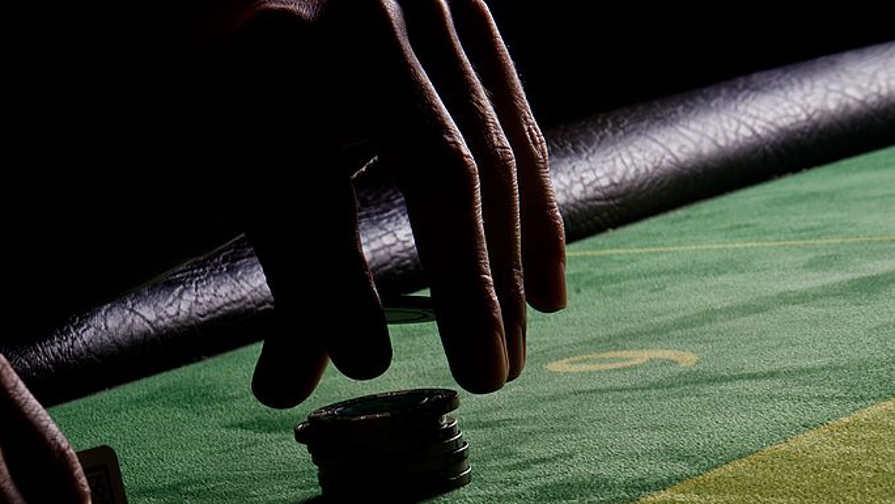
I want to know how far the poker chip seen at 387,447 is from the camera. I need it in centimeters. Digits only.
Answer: 59.1
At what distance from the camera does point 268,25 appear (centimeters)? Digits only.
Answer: 51.1
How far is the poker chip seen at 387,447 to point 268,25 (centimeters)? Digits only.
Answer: 12.4
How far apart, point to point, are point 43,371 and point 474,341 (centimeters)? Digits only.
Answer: 36.2
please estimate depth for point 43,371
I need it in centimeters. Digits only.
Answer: 84.6
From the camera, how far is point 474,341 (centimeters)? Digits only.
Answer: 51.0
